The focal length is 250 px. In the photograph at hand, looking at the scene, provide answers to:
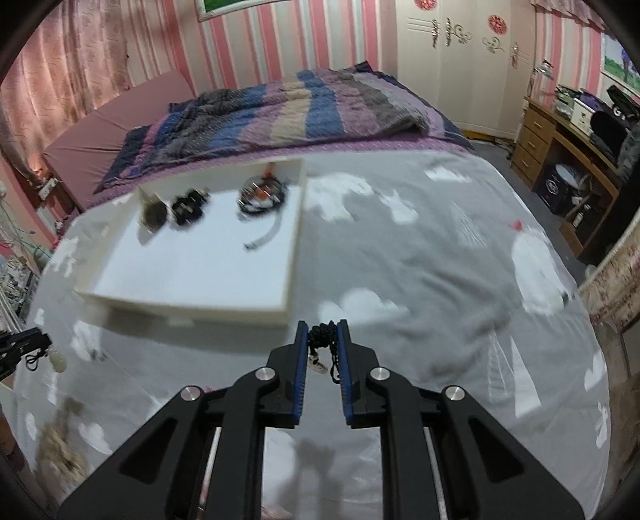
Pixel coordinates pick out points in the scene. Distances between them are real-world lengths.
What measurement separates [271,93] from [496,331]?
1783 mm

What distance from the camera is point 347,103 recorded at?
1.147m

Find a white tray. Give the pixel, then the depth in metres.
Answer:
[192,310], 0.202 metres

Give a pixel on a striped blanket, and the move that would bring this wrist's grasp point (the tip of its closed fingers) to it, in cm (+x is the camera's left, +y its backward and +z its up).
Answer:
[280,108], offset (23.2, -107.7, 92.5)

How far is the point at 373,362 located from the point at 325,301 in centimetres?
14.8

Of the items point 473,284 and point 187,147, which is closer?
point 473,284

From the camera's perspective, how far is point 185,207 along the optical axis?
316 mm

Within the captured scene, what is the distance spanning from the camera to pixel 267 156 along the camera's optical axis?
0.943 m

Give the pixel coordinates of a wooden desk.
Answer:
(560, 132)

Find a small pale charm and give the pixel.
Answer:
(318, 365)

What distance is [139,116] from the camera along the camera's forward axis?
1.368m

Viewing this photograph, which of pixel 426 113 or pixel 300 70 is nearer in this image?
pixel 426 113

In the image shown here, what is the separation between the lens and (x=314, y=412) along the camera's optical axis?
0.553 ft

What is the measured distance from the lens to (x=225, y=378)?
0.188 meters

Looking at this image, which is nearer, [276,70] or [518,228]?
[518,228]

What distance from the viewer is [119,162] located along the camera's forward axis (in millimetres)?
1115

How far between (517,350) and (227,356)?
0.909 feet

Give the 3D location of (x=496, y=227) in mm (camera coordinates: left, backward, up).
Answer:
(-232, -263, 47)

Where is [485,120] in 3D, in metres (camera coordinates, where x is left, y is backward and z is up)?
(-1.722, -1.822, 1.493)

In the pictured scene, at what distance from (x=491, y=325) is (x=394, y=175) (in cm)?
24.4

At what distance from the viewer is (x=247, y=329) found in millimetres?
215
